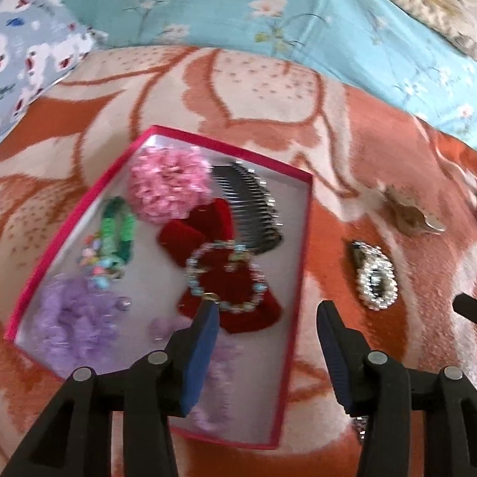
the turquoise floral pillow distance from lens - 14.2 in
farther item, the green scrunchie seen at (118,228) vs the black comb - the black comb
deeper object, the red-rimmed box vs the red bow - the red-rimmed box
